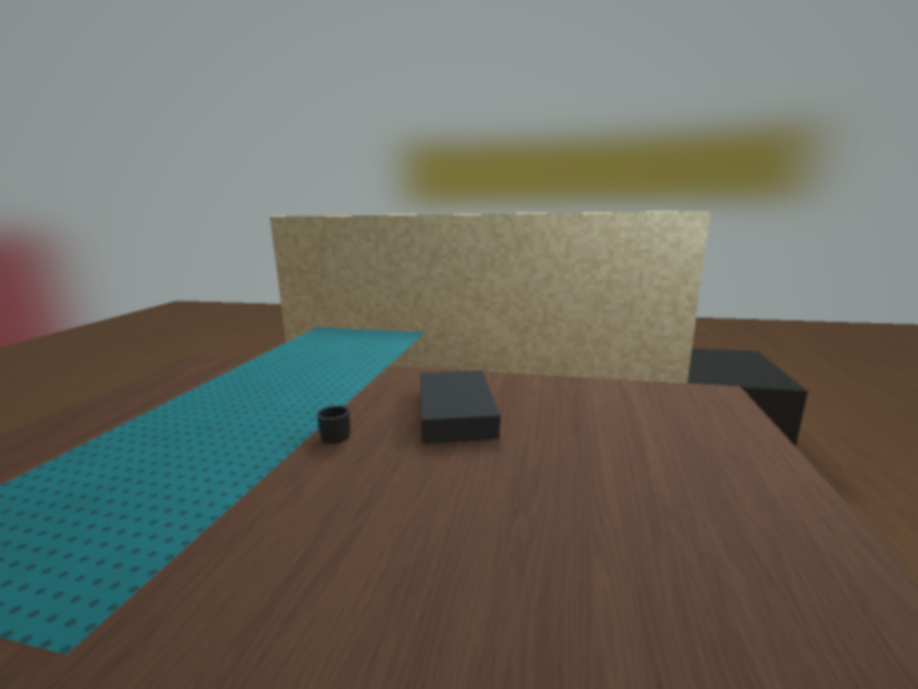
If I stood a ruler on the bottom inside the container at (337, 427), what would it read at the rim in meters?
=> About 0.022 meters.
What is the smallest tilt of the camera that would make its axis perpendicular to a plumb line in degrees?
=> About 17°.
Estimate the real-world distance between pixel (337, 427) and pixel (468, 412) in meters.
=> About 0.135 meters.
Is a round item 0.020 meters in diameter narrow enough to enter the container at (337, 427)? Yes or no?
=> Yes.
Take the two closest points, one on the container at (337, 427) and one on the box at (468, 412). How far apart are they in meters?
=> About 0.075 meters.
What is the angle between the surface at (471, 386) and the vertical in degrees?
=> About 90°.
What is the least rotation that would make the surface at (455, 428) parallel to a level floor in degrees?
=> About 90°.
